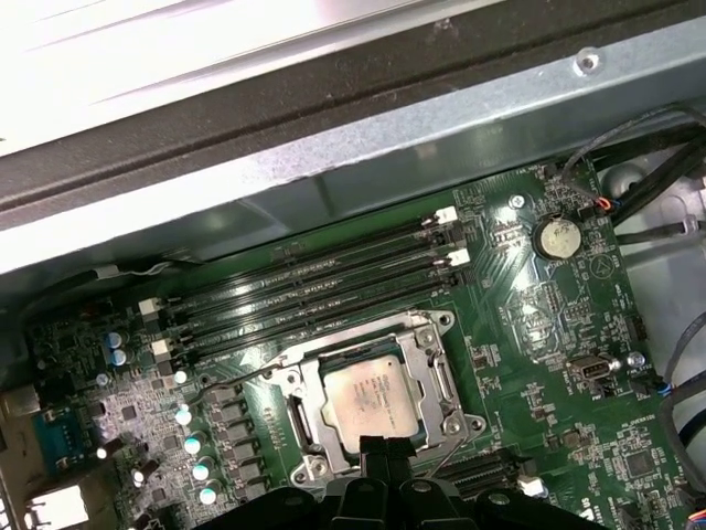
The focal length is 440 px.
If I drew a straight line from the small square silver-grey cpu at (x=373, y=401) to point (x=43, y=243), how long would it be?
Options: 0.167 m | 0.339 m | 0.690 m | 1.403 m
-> 0.167 m
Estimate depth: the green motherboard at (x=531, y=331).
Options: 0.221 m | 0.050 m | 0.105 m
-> 0.221 m
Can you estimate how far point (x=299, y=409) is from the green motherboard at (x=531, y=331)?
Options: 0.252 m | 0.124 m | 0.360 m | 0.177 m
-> 0.124 m
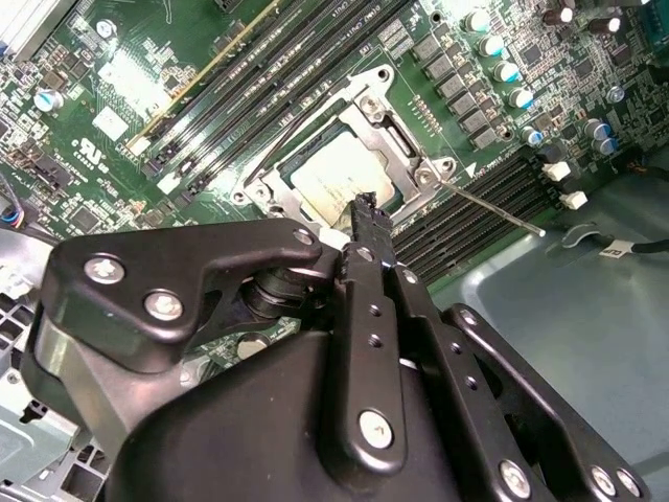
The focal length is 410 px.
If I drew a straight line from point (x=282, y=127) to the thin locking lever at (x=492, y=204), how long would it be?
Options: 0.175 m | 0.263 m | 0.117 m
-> 0.117 m
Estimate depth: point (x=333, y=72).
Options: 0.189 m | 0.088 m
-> 0.189 m
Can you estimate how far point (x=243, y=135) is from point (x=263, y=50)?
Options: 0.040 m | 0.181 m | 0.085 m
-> 0.040 m
